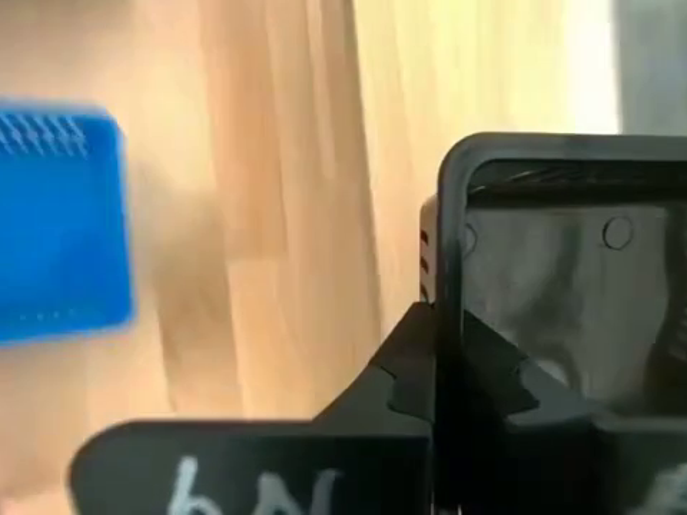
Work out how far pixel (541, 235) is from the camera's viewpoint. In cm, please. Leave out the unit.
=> 15.7
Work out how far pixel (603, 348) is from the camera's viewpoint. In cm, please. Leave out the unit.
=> 16.0
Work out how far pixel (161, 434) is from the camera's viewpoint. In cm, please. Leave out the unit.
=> 3.6
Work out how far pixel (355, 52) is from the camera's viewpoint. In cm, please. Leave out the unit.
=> 35.6
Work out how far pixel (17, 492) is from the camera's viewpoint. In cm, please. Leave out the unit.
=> 28.2
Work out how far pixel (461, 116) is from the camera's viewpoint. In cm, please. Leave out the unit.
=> 40.4
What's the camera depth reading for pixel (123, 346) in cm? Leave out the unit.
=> 30.5
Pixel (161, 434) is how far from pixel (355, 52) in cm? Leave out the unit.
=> 36.4
